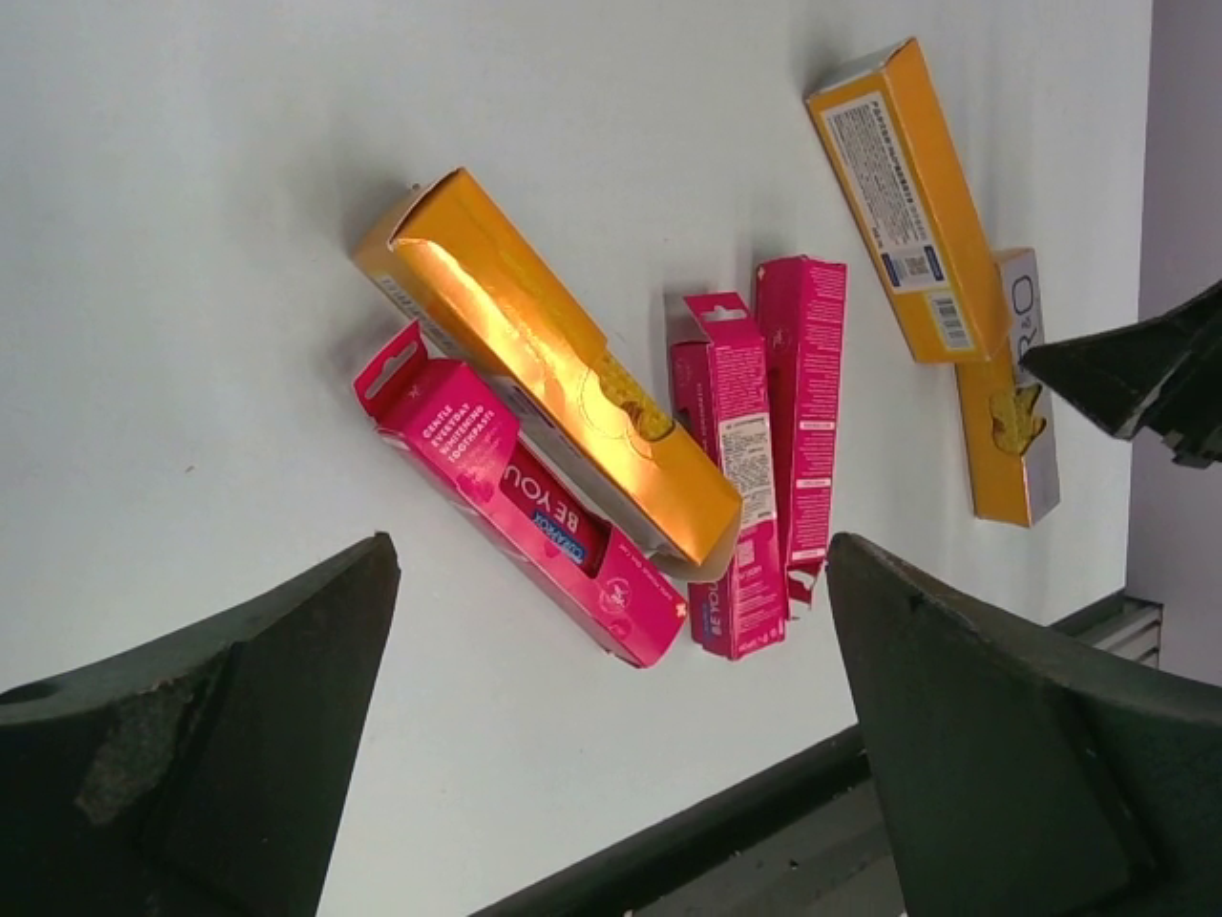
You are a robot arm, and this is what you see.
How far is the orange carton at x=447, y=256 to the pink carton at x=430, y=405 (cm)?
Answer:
About 5.2 centimetres
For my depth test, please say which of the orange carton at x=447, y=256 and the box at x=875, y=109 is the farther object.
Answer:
The box
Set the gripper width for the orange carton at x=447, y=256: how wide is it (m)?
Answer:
About 0.044 metres
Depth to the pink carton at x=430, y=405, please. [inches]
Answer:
About 10.5 inches
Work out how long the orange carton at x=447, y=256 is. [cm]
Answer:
About 20.4 centimetres
